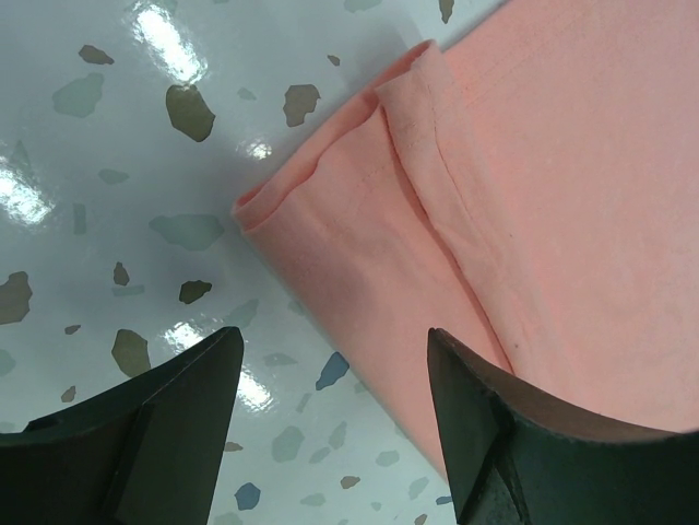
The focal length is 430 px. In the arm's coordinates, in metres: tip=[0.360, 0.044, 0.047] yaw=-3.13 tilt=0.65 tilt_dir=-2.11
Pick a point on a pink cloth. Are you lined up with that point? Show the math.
Pink cloth: at (500, 196)
Spot straight below the gripper: (304, 300)
Gap right in the image ~ 0.099 m
Gap up in the image ~ 0.040 m
Image right, in the arm's axes = (cos(yaw), sin(yaw)) = (cos(-3.13), sin(-3.13)) = (-1.000, -0.012)
Image up, in the arm's axes = (-sin(yaw), cos(yaw)) = (0.012, -1.000)
Move = gap right * image right + gap up * image up = 0.099 * (-1.000, -0.012) + 0.040 * (0.012, -1.000) = (-0.099, -0.041) m
Target = tip + move = (0.360, 0.044) + (-0.099, -0.041) = (0.261, 0.003) m
Distance to move = sqrt((-0.099)**2 + (-0.041)**2) = 0.107 m
Lined up (within 0.02 m)? 0.107 >= 0.02, so no
